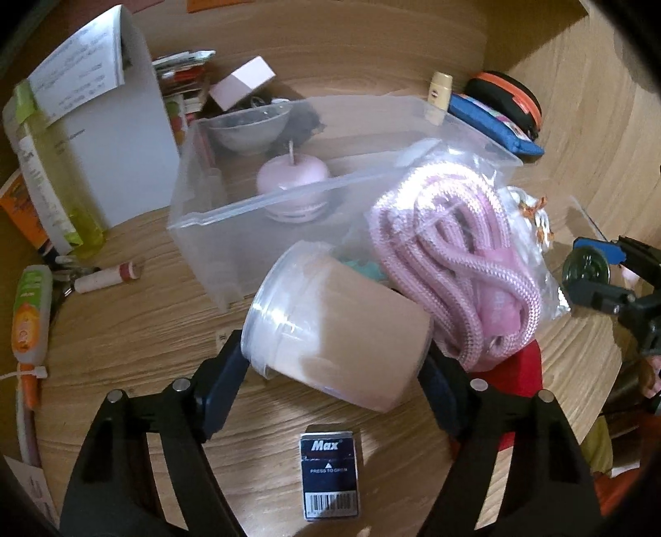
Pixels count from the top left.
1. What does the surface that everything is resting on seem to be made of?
Wood, or a wood-look laminate
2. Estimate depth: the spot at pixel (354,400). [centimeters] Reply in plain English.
Somewhere near 9.1 centimetres.
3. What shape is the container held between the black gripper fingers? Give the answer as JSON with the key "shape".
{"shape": "cylinder"}
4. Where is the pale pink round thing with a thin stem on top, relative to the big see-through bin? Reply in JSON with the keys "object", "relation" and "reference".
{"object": "pale pink round thing with a stem", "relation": "in", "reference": "big see-through bin"}
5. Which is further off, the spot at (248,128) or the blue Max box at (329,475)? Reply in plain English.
That would be the spot at (248,128).
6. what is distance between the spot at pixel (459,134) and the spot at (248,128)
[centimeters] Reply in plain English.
21.2 centimetres or so.
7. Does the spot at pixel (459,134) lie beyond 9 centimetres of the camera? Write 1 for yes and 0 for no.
1
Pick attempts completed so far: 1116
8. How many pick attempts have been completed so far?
So far, 1116 pick attempts have been completed.
